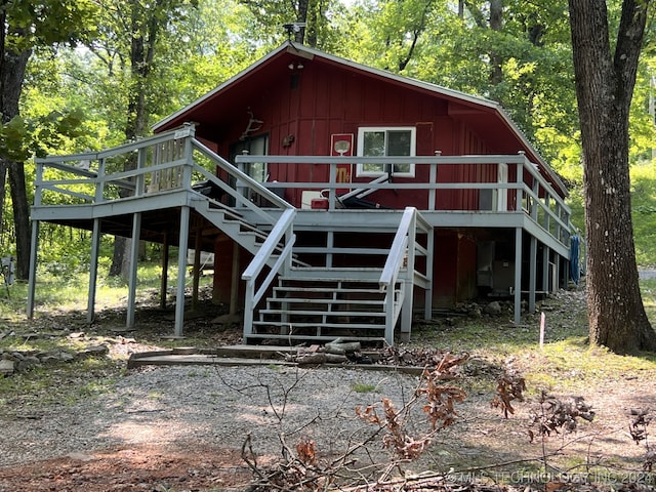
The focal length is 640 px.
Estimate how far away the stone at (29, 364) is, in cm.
751.4
